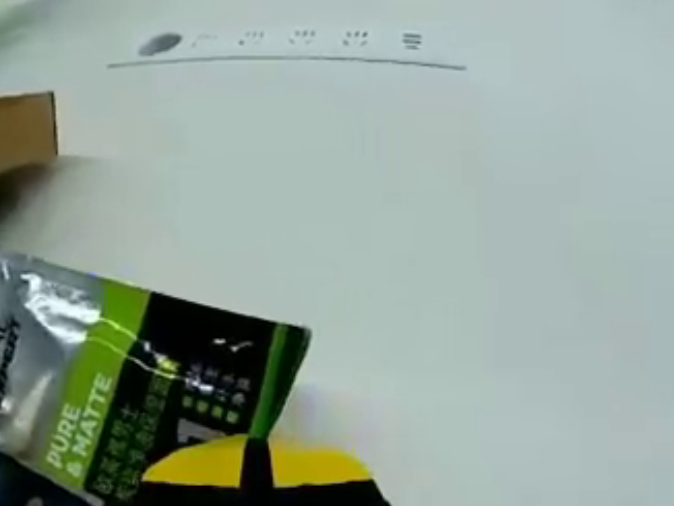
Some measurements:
Give me the range from the camera to the pouch located at (x=118, y=389).
(A) 20.9 centimeters (B) 12.5 centimeters (C) 34.8 centimeters
B
Is the table located at (x=563, y=234) at less than 9.4 centimeters from the camera?
(A) No (B) Yes
A
How far off is the socket strip located at (x=296, y=46) from whoever took this picture?
(A) 29.8 centimeters (B) 49.7 centimeters
A
Is pixel (x=418, y=488) further away from the camera than pixel (x=482, y=139)?
(A) No (B) Yes
A
Figure out whether pixel (x=522, y=54) or pixel (x=131, y=356) is nearer the camera.
(A) pixel (x=131, y=356) (B) pixel (x=522, y=54)
A
